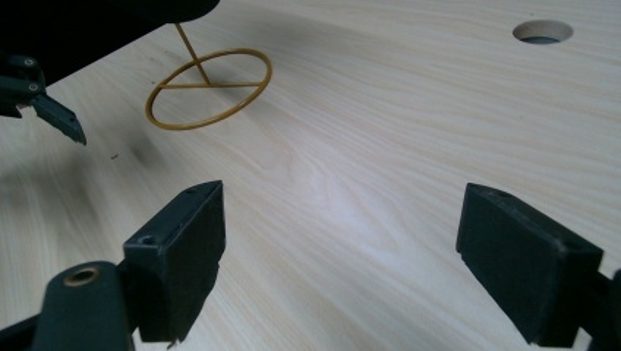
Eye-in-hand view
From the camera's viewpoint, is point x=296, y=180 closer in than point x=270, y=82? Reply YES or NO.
YES

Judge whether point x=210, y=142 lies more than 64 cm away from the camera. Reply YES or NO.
NO

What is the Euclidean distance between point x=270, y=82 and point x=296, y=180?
about 15.6 cm

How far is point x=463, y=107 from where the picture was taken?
about 26.3 cm

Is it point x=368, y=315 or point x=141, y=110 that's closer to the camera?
point x=368, y=315

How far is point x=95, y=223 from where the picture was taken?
about 27.6 cm

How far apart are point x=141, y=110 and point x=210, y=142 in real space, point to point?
about 13.8 cm

